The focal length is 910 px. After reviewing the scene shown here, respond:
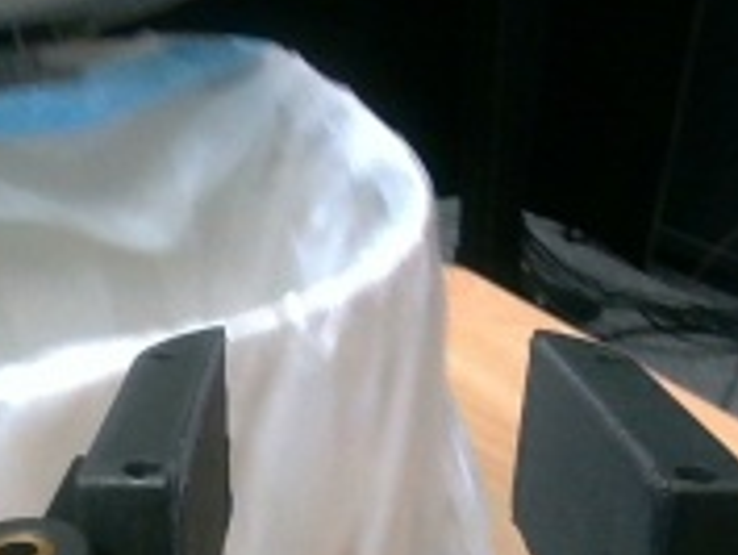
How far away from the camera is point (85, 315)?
32.6 cm

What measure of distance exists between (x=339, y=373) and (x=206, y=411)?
0.098m

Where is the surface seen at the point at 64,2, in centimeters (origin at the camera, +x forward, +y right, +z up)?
(31.4, -10.5, 9.5)

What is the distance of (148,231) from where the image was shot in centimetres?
31.6

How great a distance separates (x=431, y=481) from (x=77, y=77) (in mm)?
188

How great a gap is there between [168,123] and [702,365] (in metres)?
1.462

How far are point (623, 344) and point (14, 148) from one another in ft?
4.879

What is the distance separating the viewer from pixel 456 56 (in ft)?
5.111

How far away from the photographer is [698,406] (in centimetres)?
54.3

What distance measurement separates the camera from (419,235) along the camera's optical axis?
201 mm

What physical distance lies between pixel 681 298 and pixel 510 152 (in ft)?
1.405

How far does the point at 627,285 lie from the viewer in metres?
1.730

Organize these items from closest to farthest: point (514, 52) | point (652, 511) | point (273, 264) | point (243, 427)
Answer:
point (652, 511) < point (243, 427) < point (273, 264) < point (514, 52)

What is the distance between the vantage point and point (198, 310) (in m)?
0.330

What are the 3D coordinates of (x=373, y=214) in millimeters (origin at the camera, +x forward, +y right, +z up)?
(234, 0, 15)

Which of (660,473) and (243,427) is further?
(243,427)

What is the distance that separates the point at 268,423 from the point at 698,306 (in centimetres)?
160.7

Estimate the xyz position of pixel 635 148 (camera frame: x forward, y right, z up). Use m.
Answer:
(1.606, 0.445, 0.214)

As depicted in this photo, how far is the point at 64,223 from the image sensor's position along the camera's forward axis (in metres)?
0.306

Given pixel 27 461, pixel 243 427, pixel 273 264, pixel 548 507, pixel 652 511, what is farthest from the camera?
pixel 273 264

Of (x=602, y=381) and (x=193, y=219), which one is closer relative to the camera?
(x=602, y=381)

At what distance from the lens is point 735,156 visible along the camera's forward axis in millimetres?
1510
